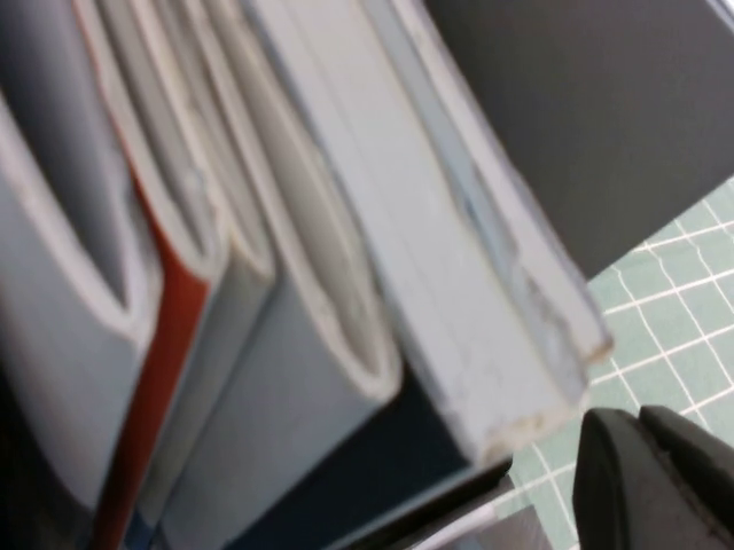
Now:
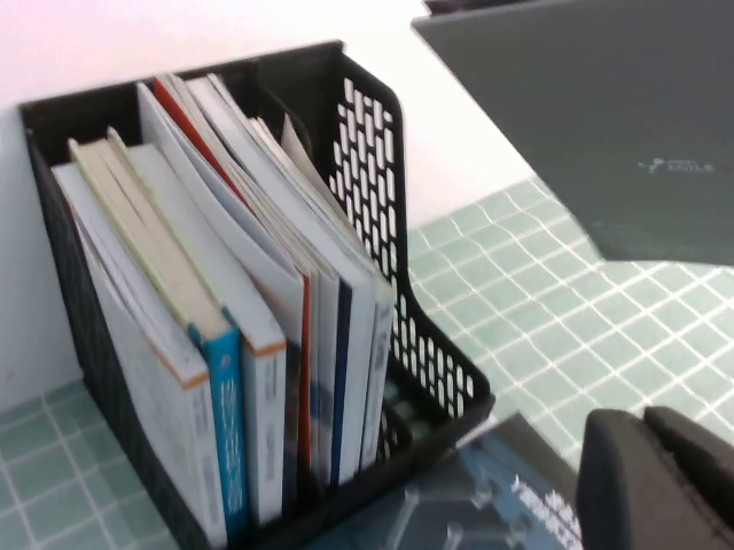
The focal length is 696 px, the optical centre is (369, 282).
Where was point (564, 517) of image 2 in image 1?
out of view
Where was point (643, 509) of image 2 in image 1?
on the gripper
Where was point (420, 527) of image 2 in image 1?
out of view
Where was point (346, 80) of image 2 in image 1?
out of view
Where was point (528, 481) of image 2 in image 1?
out of view
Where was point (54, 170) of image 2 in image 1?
out of view
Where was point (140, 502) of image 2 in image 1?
out of view
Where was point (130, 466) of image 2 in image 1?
out of view
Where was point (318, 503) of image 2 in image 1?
out of view
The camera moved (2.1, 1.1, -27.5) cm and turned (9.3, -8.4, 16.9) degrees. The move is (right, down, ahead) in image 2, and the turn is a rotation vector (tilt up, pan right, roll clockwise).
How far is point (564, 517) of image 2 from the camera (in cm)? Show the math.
Match in image 1: out of view, so can't triangulate
Depth by eye ~ 52.0 cm
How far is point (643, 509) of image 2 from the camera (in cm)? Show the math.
Match in image 1: it moves with the camera, so can't triangulate
Depth by eye ~ 8.3 cm
